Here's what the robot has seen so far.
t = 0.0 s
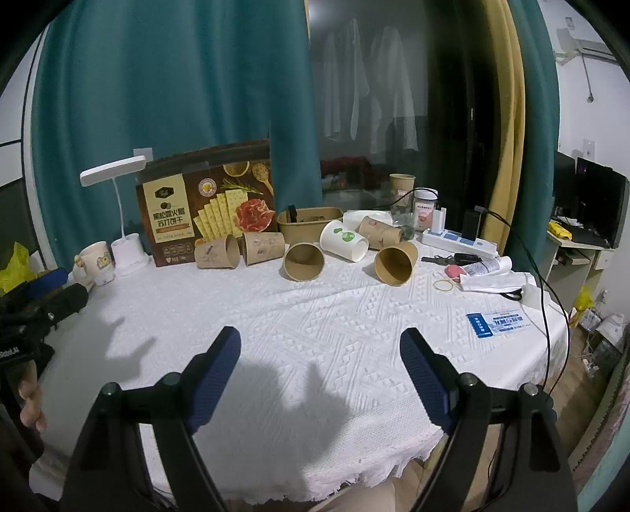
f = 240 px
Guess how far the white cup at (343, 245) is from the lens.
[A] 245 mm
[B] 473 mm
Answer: [B]
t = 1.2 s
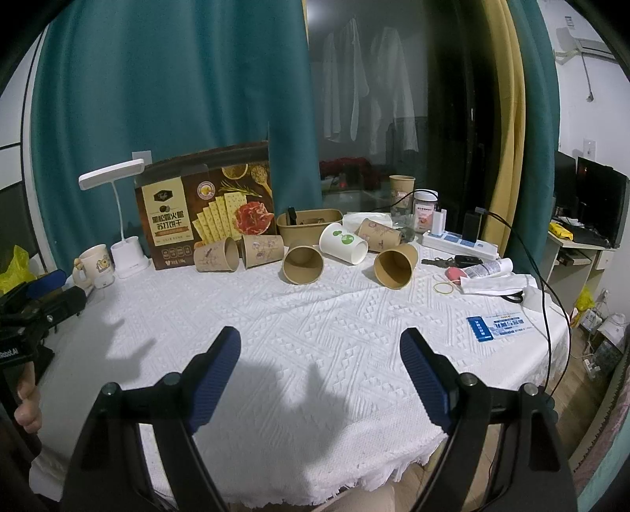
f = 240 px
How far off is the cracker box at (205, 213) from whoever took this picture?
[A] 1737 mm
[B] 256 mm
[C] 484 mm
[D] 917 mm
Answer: [C]
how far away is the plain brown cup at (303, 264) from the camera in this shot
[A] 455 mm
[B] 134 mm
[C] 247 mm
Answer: [A]
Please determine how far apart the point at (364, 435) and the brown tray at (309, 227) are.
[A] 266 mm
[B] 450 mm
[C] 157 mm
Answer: [B]
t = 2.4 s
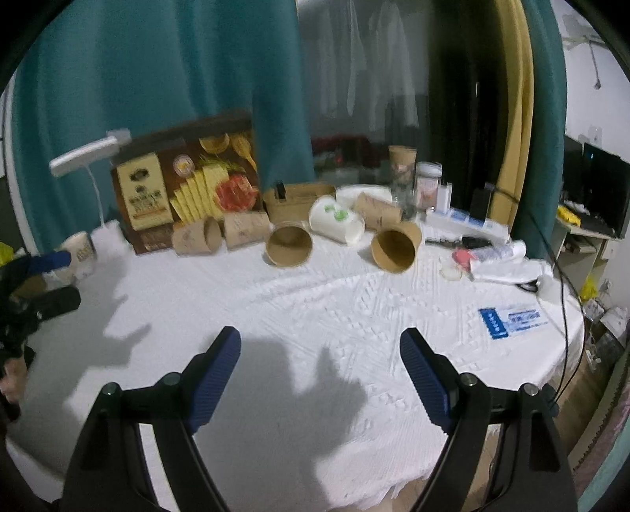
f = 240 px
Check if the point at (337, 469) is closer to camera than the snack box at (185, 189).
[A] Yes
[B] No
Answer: [A]
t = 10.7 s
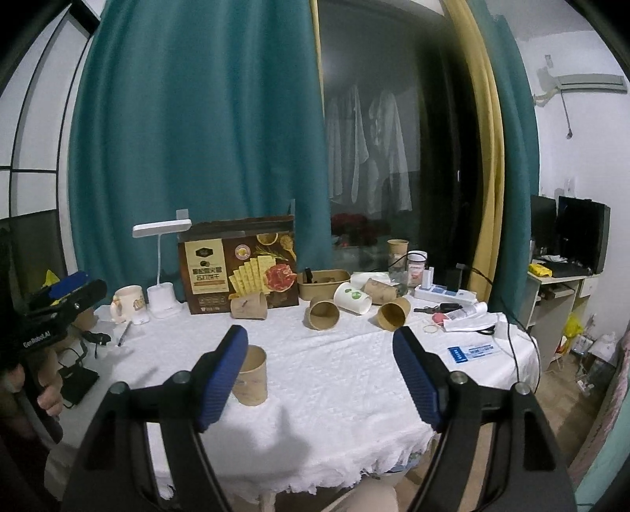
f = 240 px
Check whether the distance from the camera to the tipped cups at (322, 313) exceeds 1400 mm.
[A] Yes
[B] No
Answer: [B]
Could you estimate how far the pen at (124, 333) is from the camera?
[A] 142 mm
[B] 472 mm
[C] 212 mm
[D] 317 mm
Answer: [B]
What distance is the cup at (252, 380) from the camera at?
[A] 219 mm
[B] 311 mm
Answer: [B]
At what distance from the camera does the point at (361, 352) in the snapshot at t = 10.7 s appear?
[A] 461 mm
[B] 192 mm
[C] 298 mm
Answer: [A]
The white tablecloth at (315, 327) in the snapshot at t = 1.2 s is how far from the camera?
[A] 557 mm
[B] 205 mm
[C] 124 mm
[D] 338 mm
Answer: [D]
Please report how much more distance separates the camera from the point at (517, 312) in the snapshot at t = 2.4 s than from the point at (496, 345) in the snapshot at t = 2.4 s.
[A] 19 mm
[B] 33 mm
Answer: [B]
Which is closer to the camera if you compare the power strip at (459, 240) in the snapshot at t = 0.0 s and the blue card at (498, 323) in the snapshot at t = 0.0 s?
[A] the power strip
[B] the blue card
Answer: [B]
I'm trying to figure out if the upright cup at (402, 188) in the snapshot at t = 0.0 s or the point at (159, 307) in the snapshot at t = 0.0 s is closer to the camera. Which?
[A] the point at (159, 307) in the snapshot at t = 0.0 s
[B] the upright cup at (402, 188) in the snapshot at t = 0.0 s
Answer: [A]
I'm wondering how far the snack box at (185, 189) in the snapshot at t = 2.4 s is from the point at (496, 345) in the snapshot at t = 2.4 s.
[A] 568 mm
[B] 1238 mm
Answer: [A]
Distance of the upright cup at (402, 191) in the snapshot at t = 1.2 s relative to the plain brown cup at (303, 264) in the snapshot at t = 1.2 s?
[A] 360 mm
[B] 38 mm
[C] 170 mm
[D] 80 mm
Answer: [A]
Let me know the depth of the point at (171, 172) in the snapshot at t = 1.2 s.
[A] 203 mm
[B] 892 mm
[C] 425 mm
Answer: [C]
